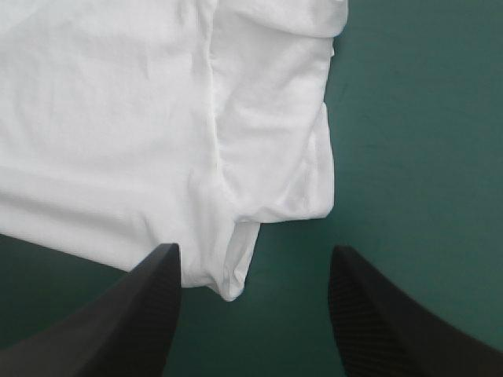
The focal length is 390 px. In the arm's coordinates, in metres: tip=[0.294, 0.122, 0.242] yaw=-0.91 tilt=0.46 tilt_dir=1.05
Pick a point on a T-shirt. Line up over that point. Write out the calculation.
T-shirt: at (163, 121)
Going straight down, the gripper lands at: (293, 229)
Offset right in the image ≈ -0.099 m
Offset up in the image ≈ 0.080 m
Image right, in the arm's axes = (cos(yaw), sin(yaw)) = (cos(-0.91), sin(-0.91)) = (0.614, -0.790)
Image up, in the arm's axes = (-sin(yaw), cos(yaw)) = (0.790, 0.614)
Move = offset right · image right + offset up · image up = -0.099 · (0.614, -0.790) + 0.080 · (0.790, 0.614) = (0.002, 0.127) m
Target = tip + move = (0.294, 0.122) + (0.002, 0.127) = (0.296, 0.249) m
Distance to move = √(0.002² + 0.127²) = 0.127 m
Lined up already (within 0.02 m)? 0.127 ≥ 0.02, so no
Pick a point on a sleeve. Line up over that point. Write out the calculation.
Sleeve: at (271, 46)
Going straight down, the gripper lands at: (293, 229)
Offset right in the image ≈ -0.017 m
Offset up in the image ≈ 0.134 m
Image right, in the arm's axes = (cos(yaw), sin(yaw)) = (cos(-0.91), sin(-0.91)) = (0.614, -0.790)
Image up, in the arm's axes = (-sin(yaw), cos(yaw)) = (0.790, 0.614)
Move = offset right · image right + offset up · image up = -0.017 · (0.614, -0.790) + 0.134 · (0.790, 0.614) = (0.095, 0.096) m
Target = tip + move = (0.294, 0.122) + (0.095, 0.096) = (0.389, 0.218) m
Distance to move = √(0.095² + 0.096²) = 0.135 m
Lined up already (within 0.02 m)? 0.135 ≥ 0.02, so no
